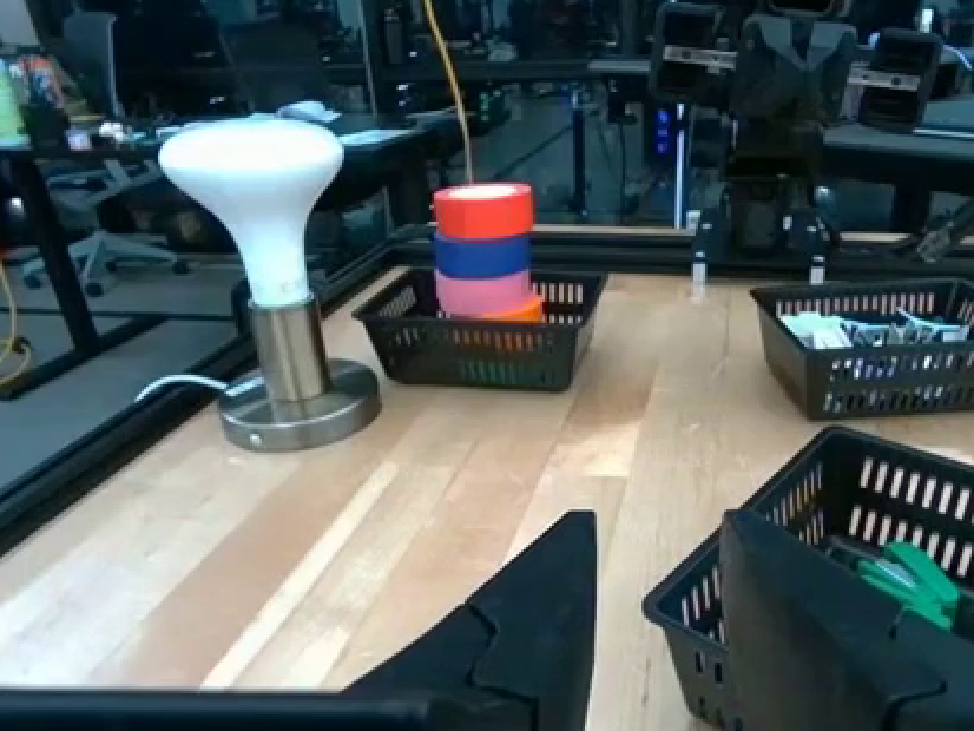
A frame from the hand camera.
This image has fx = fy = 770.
### What is the projected distance from the fingertips to the black basket at <911, 378> along the approach direction? Measure in centimetres.
33.5cm

### Does the end effector have to travel left to line up with the black basket at <911, 378>? Write 1 for yes and 0 for no.
0

